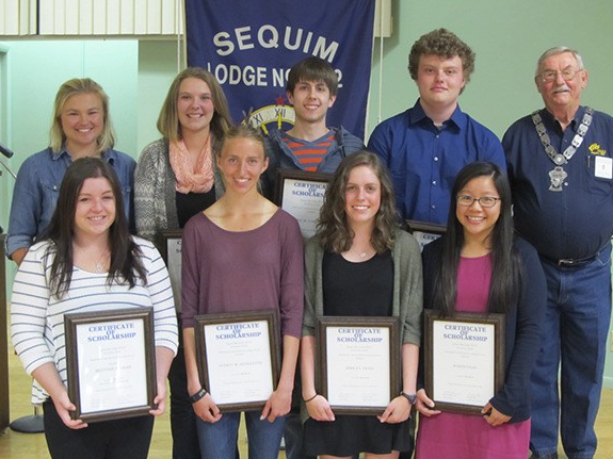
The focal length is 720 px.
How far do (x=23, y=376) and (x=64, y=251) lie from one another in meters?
3.07

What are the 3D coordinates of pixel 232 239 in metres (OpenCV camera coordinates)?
(-0.24, 0.03, 2.39)

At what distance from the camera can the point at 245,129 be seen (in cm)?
251

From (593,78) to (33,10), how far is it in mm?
4193

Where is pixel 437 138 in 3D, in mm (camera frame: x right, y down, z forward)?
(509, -352, 2802)

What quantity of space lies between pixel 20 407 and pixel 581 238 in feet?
10.6

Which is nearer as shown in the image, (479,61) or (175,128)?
(175,128)

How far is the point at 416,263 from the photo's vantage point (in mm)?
2409

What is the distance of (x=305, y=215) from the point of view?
2.70m

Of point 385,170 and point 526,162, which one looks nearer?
point 385,170

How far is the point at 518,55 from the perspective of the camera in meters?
4.83

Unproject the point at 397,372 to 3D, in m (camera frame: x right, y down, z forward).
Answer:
(0.29, 0.46, 2.34)

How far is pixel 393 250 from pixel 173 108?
1.05m

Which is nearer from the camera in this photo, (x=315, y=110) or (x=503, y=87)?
(x=315, y=110)

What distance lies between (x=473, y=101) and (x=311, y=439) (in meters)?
3.25

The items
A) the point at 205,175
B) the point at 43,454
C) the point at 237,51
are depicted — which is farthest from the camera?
the point at 237,51

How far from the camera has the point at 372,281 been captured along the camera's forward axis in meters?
2.37

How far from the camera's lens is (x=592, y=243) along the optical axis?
3064 millimetres

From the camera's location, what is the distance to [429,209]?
2.77 meters

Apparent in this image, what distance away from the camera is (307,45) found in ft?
14.7

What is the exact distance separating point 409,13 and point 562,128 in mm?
2300

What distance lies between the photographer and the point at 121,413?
2152 millimetres

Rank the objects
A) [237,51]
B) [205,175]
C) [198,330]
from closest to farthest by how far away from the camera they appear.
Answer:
[198,330]
[205,175]
[237,51]
